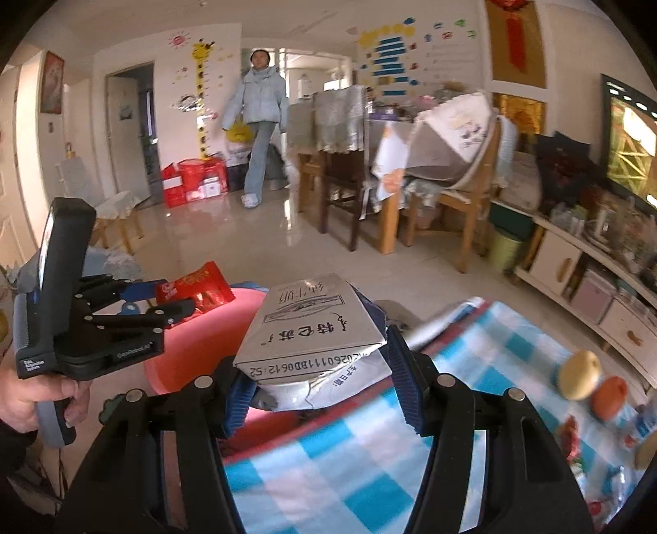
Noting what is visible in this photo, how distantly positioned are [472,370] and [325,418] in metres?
0.221

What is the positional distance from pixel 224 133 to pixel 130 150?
4.513 ft

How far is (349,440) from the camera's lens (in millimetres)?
231

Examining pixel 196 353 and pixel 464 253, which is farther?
pixel 464 253

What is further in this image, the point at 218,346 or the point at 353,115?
the point at 353,115

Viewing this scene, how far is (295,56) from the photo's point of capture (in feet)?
10.184

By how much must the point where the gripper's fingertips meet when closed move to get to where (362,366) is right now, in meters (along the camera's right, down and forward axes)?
(0.013, -0.001, -0.042)

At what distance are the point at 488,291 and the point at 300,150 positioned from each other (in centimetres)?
149.2

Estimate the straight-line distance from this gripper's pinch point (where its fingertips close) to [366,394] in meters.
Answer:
0.202

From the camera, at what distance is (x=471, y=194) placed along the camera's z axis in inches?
43.66

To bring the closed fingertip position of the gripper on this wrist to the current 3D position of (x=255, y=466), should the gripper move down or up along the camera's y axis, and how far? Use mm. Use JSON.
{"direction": "down", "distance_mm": 172}

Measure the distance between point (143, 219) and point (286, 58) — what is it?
129.14 inches

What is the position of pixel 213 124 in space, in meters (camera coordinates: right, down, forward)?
(-1.355, -1.762, 2.488)

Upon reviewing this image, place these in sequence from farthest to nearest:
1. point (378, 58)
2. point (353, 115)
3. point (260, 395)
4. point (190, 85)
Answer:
point (190, 85), point (378, 58), point (353, 115), point (260, 395)

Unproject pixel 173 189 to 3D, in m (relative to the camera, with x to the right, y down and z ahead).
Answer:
(-1.683, -0.885, 2.337)

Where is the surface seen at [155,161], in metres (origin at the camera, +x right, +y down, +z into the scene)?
(-2.494, -1.579, 2.832)

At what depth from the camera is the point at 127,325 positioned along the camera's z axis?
13.9cm

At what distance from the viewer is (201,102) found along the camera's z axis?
2268mm

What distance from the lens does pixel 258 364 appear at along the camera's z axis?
88mm

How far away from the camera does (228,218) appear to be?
6.722 ft

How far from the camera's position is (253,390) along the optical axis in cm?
8.5

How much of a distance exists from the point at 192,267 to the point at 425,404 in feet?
5.155

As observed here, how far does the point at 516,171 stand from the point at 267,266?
5.203 feet

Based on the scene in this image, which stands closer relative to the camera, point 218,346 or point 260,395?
point 260,395

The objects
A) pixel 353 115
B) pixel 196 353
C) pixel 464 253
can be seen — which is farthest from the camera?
pixel 464 253

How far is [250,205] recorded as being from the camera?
225.6 centimetres

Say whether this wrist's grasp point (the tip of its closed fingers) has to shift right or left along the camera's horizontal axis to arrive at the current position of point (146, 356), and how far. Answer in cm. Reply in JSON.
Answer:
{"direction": "left", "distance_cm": 12.5}
